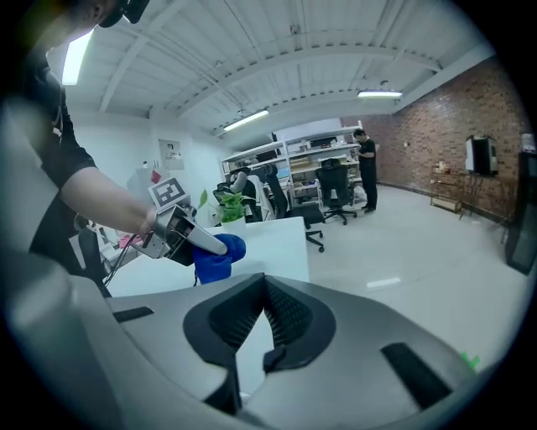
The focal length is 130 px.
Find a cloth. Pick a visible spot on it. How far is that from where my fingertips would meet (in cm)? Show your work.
Where the fingertips would meet: at (257, 270), depth: about 10.7 cm
Cloth: at (216, 259), depth: about 20.5 cm
Ahead = object depth - fingertip depth = 20.5 - 10.7 = 9.8 cm
Right of the fingertips: about -8.0 cm
Down from the fingertips: about 3.2 cm
Total distance = sqrt(ahead^2 + right^2 + down^2) = sqrt(9.8^2 + (-8.0)^2 + 3.2^2) = 13.0 cm
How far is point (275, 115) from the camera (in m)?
3.169
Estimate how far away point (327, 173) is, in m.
1.811
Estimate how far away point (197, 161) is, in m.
2.665
